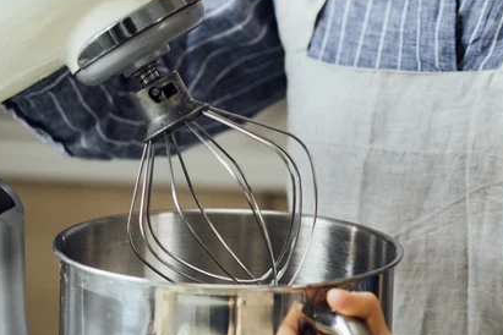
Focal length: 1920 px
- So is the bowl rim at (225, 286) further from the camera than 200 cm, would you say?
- No.
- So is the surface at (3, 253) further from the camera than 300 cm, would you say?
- No.
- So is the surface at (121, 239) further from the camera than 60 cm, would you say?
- Yes.
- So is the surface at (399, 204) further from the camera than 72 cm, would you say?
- Yes.
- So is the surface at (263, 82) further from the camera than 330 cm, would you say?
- No.
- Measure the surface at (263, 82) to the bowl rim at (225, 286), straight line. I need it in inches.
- 23.5 in.
